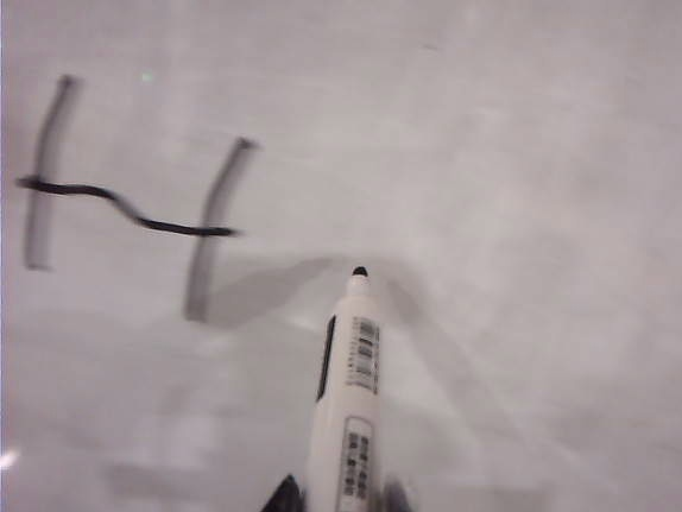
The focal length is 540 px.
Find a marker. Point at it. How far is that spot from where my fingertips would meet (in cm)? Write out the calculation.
Where the fingertips would meet: pixel (336, 493), depth ~ 9.6 cm
Marker: pixel (341, 469), depth ~ 9.7 cm
Forward = object depth - fingertip depth = 9.7 - 9.6 = 0.1 cm
Right of the fingertips ~ 0.1 cm
Down from the fingertips ~ -0.4 cm
Straight-line distance = sqrt(forward**2 + right**2 + down**2) = sqrt(0.1**2 + 0.1**2 + (-0.4)**2) = 0.4 cm
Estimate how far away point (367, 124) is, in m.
0.163
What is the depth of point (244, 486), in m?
0.230
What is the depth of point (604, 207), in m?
0.167
